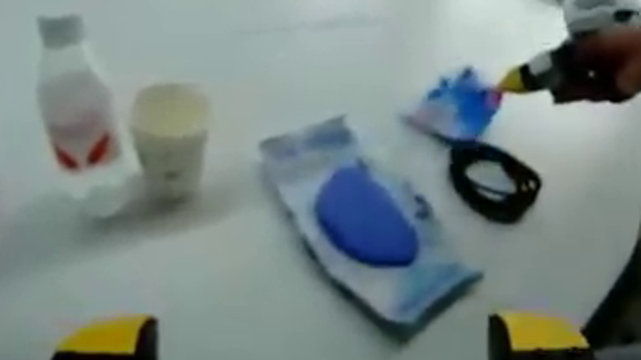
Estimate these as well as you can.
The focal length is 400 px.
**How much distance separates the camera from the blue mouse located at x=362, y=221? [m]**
0.339

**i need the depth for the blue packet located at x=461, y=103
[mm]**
508

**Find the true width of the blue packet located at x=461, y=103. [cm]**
9.4

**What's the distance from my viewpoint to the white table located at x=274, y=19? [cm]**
62.5

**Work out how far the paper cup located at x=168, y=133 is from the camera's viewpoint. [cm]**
27.3

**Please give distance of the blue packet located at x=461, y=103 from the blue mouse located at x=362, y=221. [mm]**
258

